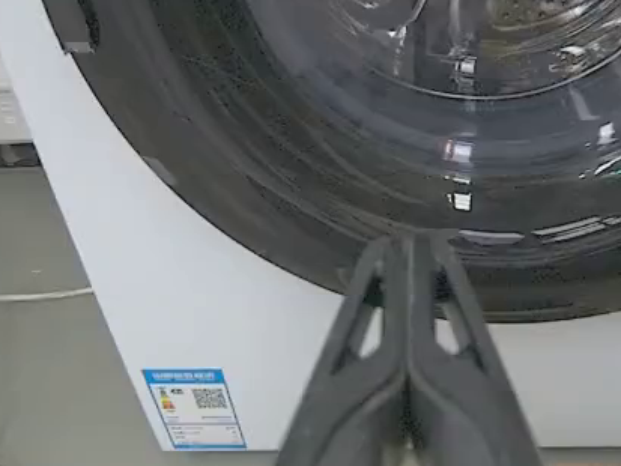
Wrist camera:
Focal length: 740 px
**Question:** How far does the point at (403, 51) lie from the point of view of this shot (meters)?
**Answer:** The camera is 0.467 meters from the point at (403, 51).

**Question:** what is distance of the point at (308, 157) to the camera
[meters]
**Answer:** I'd estimate 0.456 meters.

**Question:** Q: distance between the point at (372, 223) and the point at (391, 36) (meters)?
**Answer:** The distance is about 0.119 meters.

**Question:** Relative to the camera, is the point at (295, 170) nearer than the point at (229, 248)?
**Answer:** Yes

